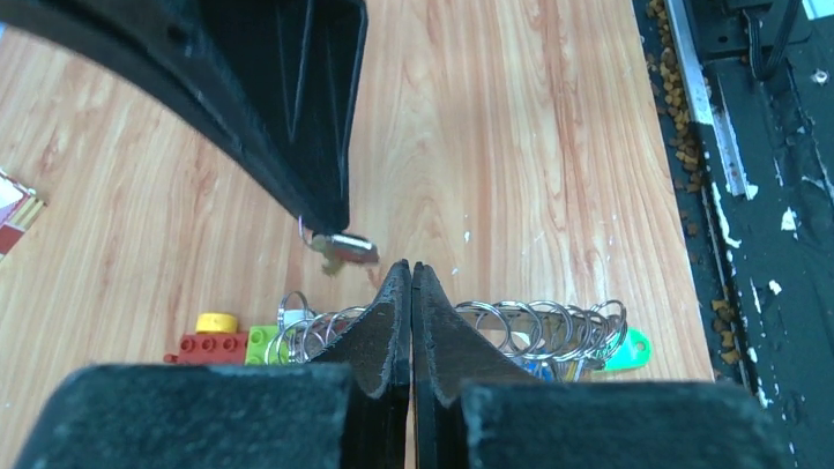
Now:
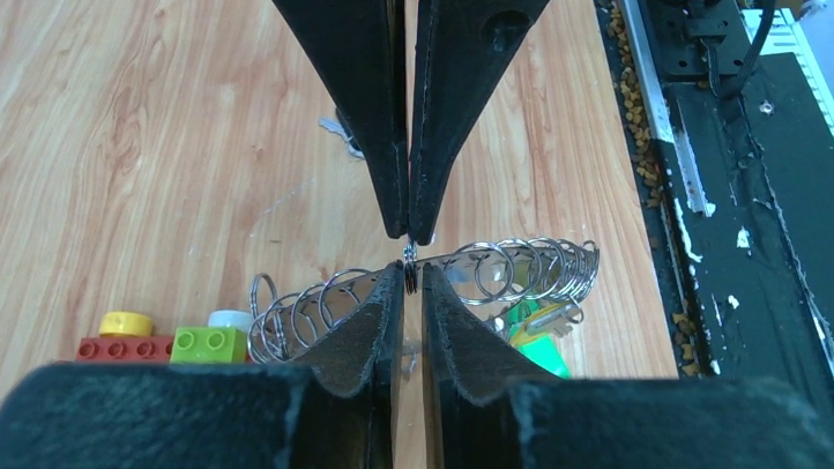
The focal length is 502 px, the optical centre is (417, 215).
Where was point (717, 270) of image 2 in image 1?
[758, 255]
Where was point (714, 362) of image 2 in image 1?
[751, 349]
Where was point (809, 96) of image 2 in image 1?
out of view
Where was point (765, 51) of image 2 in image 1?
[821, 13]
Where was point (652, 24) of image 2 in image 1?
[690, 1]
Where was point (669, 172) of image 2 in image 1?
[707, 156]
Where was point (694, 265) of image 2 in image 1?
[732, 250]
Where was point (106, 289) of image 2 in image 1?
[197, 293]
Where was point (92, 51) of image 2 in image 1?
hidden
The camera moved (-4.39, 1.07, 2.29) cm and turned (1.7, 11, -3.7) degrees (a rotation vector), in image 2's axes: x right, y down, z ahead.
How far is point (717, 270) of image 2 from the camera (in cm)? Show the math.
In image 1: (758, 255)
Lens distortion: small
Without the rotation = (758, 255) rotated by (-1.7, -11, 3.7) degrees = (630, 282)
Disparity in x = 630 - 717 = -87 px
Pixels from centre = 630 - 417 = 213 px
Depth = (focal length × move right - pixels from centre × move ahead) / disparity = (502 × (-4.39) - 213 × 2.29) / (-87) = (-2203.78 - 487.77) / (-87) = -2691.55 / (-87) = 30.9 cm
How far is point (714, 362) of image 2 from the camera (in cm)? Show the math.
In image 1: (751, 349)
Lens distortion: small
Without the rotation = (751, 349) rotated by (-1.7, -11, 3.7) degrees = (620, 368)
Disparity in x = 620 - 714 = -94 px
Pixels from centre = 620 - 417 = 203 px
Depth = (focal length × move right - pixels from centre × move ahead) / disparity = (502 × (-4.39) - 203 × 2.29) / (-94) = (-2203.78 - 464.87) / (-94) = -2668.65 / (-94) = 28.4 cm
